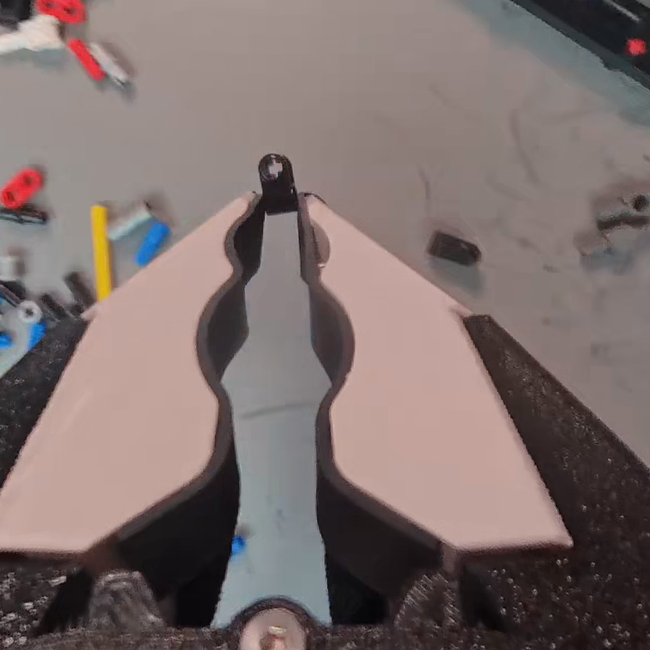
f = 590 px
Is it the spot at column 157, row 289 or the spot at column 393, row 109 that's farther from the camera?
Probably the spot at column 393, row 109.
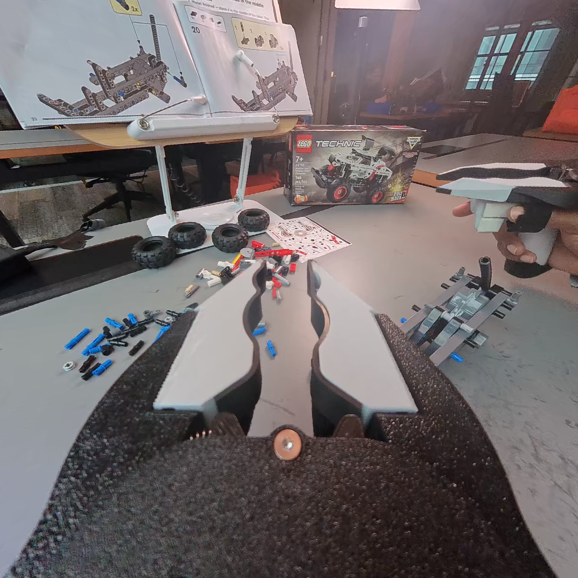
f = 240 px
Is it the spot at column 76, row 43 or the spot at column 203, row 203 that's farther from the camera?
Probably the spot at column 203, row 203.
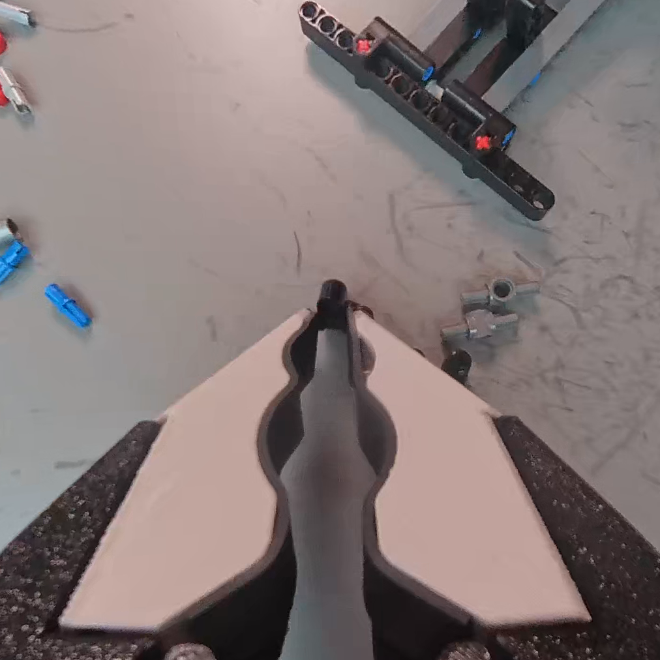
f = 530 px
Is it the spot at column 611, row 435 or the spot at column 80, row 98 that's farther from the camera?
Probably the spot at column 80, row 98.
